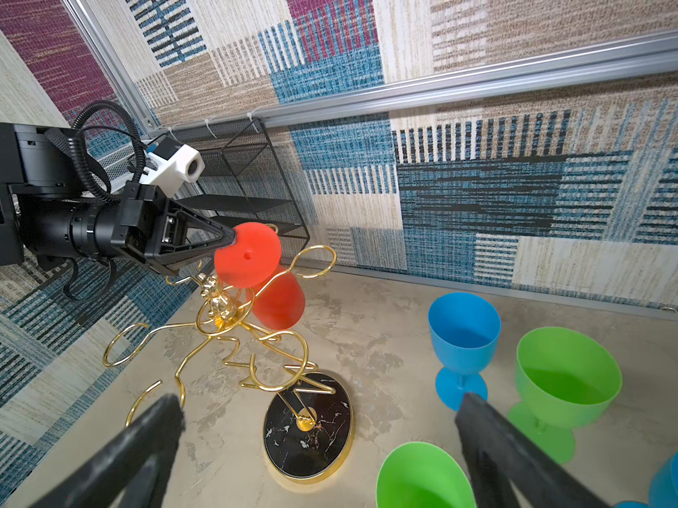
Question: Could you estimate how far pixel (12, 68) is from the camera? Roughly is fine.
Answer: 51 cm

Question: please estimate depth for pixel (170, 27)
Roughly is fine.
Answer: 53 cm

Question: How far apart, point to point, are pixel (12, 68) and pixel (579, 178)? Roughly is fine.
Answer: 102 cm

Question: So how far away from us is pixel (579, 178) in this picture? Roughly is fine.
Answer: 45 cm

